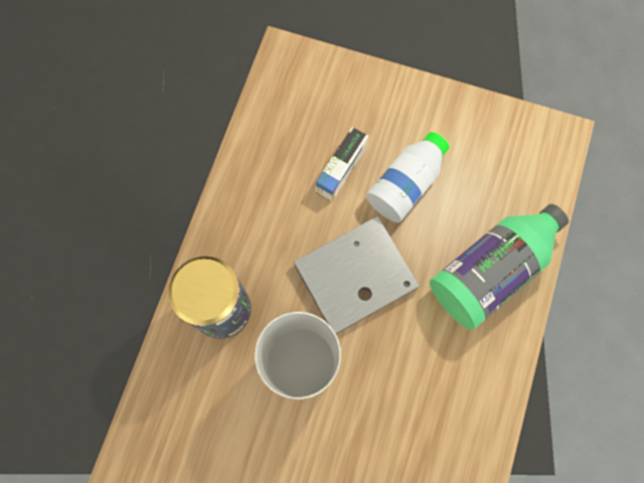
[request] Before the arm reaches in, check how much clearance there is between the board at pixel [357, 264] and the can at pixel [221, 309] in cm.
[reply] 6.1cm
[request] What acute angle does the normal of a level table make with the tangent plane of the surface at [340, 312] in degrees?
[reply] 90°
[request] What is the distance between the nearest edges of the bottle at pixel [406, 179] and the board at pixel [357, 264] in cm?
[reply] 0.9cm
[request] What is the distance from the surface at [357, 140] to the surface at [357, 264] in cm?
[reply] 14.0cm
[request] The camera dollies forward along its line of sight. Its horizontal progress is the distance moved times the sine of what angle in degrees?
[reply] 15°
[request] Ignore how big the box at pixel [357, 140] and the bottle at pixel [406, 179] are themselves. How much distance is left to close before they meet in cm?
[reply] 3.2cm
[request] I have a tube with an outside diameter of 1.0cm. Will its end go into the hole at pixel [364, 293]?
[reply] yep
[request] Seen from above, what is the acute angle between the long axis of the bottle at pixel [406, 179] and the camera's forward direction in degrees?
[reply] 38°
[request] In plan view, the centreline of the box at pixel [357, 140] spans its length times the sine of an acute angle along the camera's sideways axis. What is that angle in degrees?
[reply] 31°
